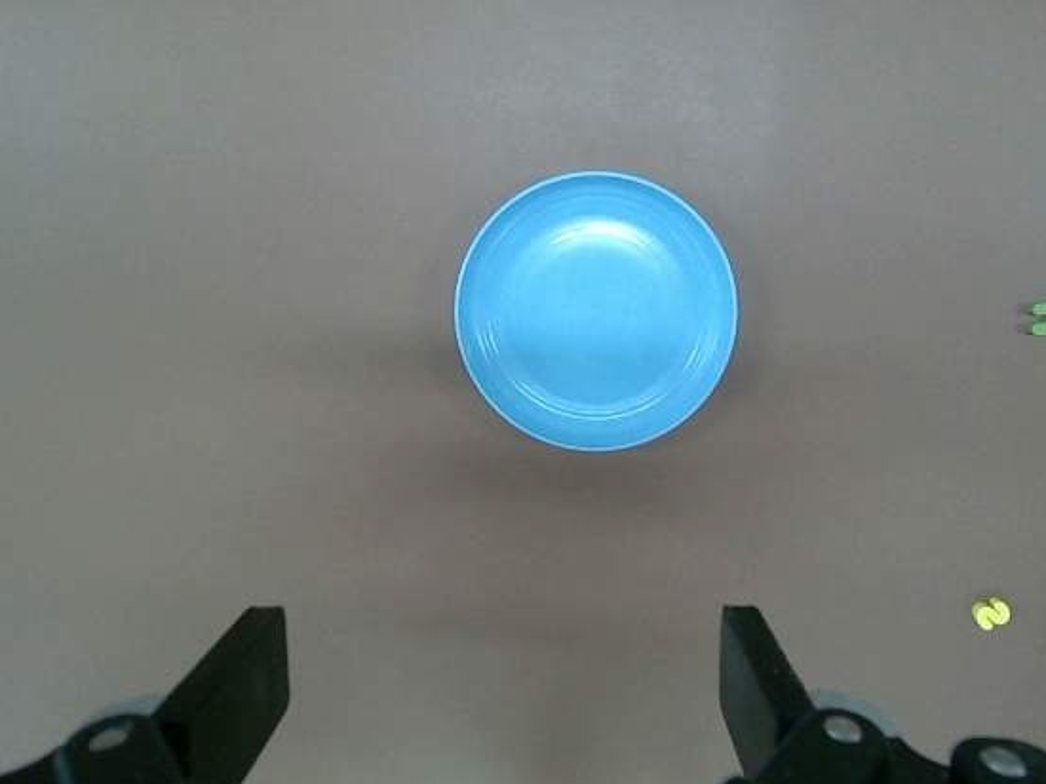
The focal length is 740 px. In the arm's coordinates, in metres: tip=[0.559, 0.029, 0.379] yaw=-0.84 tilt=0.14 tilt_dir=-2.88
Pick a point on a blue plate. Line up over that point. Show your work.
Blue plate: at (598, 309)
Going straight down, the gripper lands at: (570, 318)
Offset right in the image: about 0.020 m
Offset up in the image: about 0.006 m
Image right, in the arm's axes = (cos(yaw), sin(yaw)) = (cos(-0.84), sin(-0.84)) = (0.667, -0.745)
Image up, in the arm's axes = (-sin(yaw), cos(yaw)) = (0.745, 0.667)
Move = offset right * image right + offset up * image up = 0.020 * (0.667, -0.745) + 0.006 * (0.745, 0.667) = (0.018, -0.011) m
New position = tip + move = (0.559, 0.029) + (0.018, -0.011) = (0.577, 0.018) m
Length of the move = sqrt(0.018^2 + (-0.011)^2) = 0.021 m
Lined up before the move (within 0.02 m)? 0.021 >= 0.02, so no
